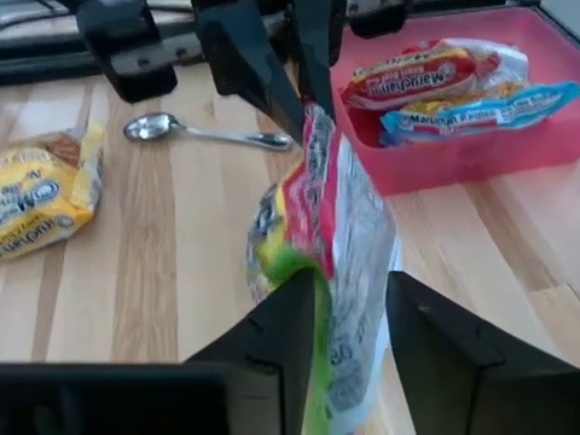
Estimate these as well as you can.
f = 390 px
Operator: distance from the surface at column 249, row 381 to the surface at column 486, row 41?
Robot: ~0.474 m
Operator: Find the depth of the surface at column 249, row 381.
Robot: It's roughly 0.041 m from the lens.
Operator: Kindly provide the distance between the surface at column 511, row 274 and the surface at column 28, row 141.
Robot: About 0.416 m, straight-line.
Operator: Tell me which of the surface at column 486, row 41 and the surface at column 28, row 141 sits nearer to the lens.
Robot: The surface at column 28, row 141, it seems.
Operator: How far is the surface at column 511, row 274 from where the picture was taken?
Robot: That's 0.302 m.
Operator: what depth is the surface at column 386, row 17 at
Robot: Maybe 0.252 m.
